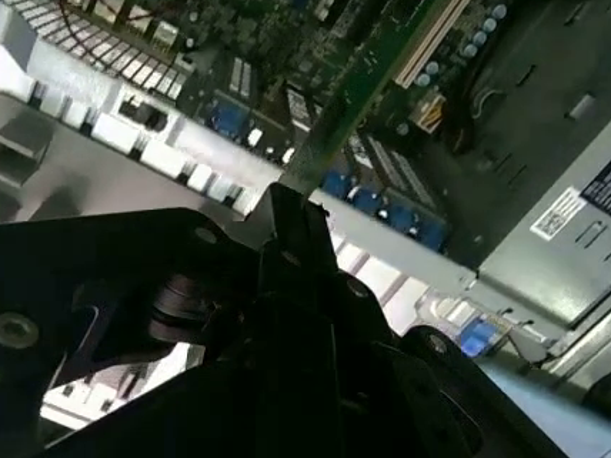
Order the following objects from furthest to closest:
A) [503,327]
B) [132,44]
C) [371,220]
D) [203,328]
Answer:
[132,44]
[503,327]
[371,220]
[203,328]

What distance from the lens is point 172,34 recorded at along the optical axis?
0.347 metres

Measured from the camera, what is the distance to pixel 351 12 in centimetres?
36.4

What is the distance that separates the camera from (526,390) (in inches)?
20.15

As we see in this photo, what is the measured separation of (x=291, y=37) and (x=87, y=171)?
0.589ft

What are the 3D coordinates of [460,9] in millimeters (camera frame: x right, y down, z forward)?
(92, -132, 353)

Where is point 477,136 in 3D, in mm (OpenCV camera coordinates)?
(101, -55, 347)

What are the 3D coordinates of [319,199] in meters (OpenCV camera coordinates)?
(0.006, -0.013, 0.254)

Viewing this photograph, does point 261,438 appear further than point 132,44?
No

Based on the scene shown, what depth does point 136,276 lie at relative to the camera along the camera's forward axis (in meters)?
0.097

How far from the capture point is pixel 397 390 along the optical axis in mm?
92

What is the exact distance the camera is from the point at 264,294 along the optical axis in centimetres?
10.1

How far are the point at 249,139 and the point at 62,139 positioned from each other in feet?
0.630

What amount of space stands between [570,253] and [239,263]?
0.217 meters

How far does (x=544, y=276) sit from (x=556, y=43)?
129 millimetres

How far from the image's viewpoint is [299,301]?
0.356 feet

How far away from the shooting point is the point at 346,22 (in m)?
0.366

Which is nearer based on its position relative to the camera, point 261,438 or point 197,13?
point 261,438

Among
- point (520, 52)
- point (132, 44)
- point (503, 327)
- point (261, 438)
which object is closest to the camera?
point (261, 438)

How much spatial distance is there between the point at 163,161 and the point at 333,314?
0.327 meters

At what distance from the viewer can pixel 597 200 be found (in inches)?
10.66

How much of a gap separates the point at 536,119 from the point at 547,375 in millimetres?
325

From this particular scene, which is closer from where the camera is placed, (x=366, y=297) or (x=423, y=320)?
(x=366, y=297)
